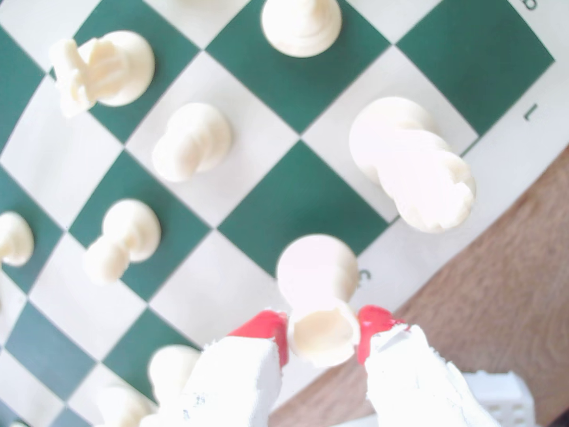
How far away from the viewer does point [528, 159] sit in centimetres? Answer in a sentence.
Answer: That's 13.1 centimeters.
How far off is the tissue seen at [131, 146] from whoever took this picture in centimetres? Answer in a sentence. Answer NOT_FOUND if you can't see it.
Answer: NOT_FOUND
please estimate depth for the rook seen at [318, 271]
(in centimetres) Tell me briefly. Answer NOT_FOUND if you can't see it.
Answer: Estimated at 12.1 centimeters.
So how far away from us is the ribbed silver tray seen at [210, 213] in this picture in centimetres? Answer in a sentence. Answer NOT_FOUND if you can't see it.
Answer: NOT_FOUND
